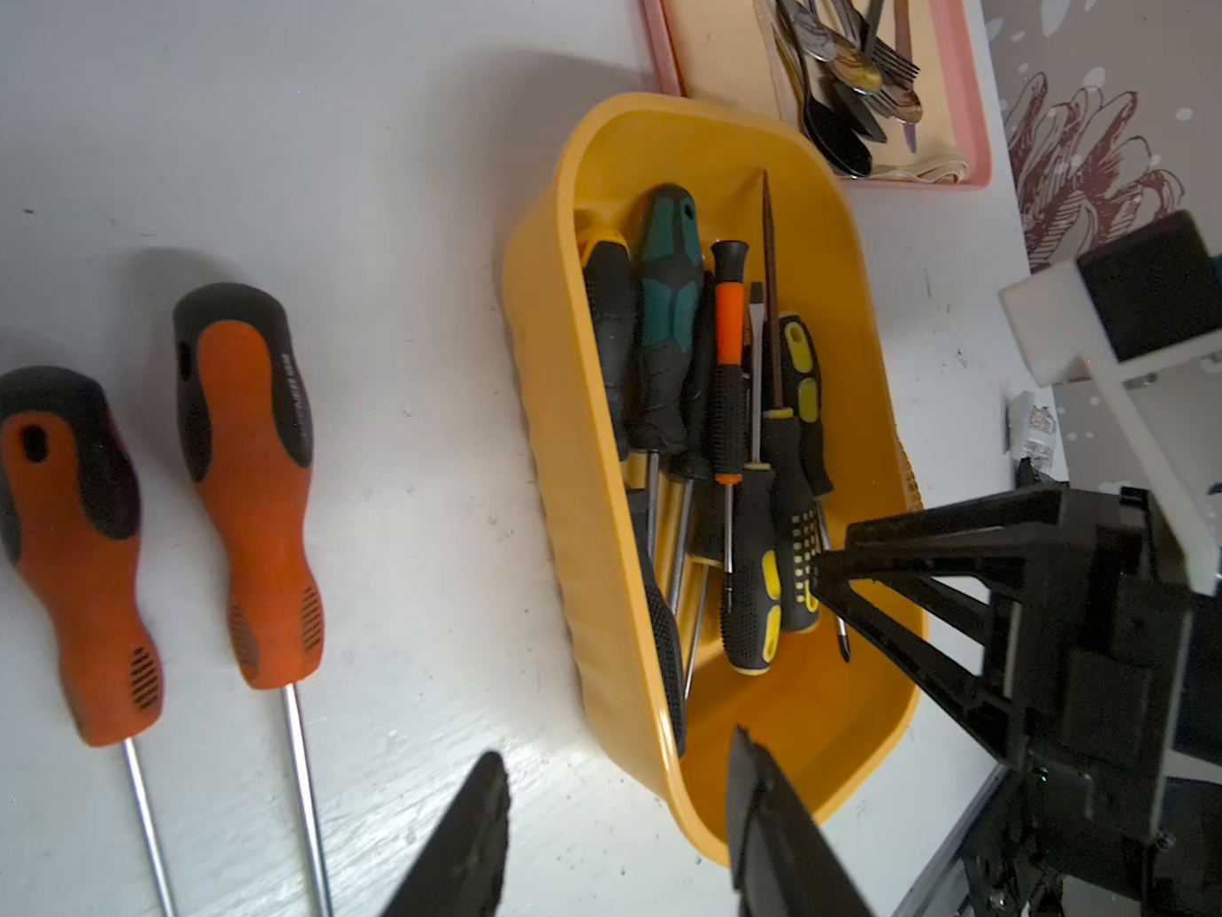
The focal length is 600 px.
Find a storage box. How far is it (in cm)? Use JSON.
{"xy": [821, 708], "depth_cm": 25.9}
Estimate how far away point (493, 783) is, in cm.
8.3
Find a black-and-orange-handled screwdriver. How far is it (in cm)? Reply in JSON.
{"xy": [60, 473], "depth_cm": 13.1}
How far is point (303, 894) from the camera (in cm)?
17.1
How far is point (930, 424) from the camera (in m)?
0.425
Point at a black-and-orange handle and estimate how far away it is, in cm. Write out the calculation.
Location: (243, 413)
Opposite edges: (216, 284), (296, 681)
Span in pixels = sqrt((296 - 216)^2 + (681 - 284)^2) = 405 px
Physical span: about 9.9 cm
Distance from the camera = focal length * physical span / span in pixels = 600 * 9.9 / 405 = 14.7 cm
